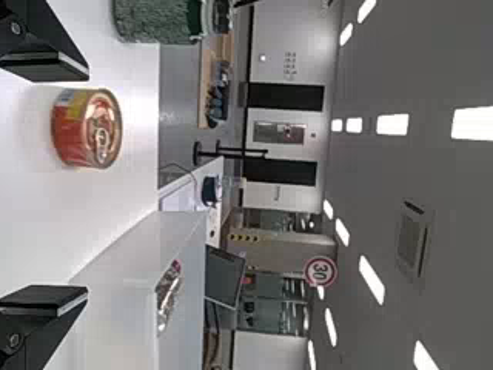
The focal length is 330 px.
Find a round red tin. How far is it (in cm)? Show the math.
Location: (83, 130)
Edge pixels: (86, 90), (86, 167)
Apparent span = 167 − 90 = 77 px
Real span ≈ 6.8 cm
Distance from the camera = focal length × real span ÷ apparent span = 330 × 6.8 ÷ 77 = 29.1 cm
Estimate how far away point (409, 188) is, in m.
4.089
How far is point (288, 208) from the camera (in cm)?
882.7
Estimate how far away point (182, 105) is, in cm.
402.4
